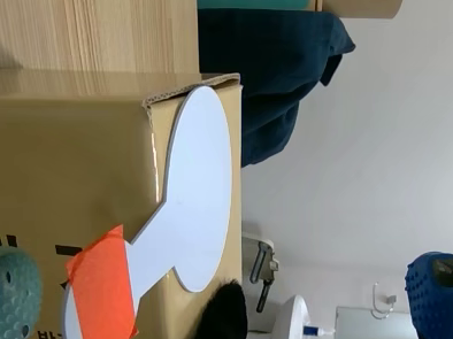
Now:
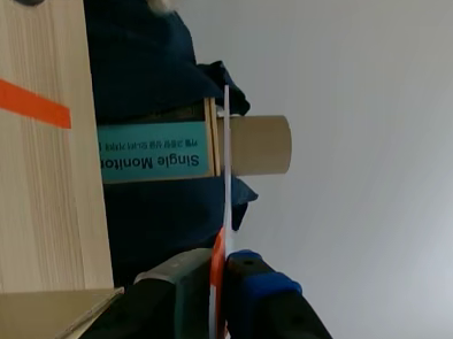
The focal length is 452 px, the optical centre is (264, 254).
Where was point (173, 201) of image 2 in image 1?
[268, 35]
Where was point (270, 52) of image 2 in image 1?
out of view
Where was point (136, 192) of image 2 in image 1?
[230, 21]
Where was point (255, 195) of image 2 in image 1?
[352, 46]
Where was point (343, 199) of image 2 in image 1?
[441, 73]
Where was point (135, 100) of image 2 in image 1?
out of view
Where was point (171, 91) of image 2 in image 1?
out of view
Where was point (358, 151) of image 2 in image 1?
out of view
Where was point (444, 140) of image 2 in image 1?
out of view
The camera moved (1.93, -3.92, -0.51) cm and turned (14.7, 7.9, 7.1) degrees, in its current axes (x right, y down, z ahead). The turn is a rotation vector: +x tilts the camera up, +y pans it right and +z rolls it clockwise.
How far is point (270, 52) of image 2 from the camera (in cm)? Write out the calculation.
In image 1: out of view, so can't triangulate
Estimated depth ≈ 96.0 cm
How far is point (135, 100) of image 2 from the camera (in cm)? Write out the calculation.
In image 1: out of view, so can't triangulate
Estimated depth ≈ 50.7 cm
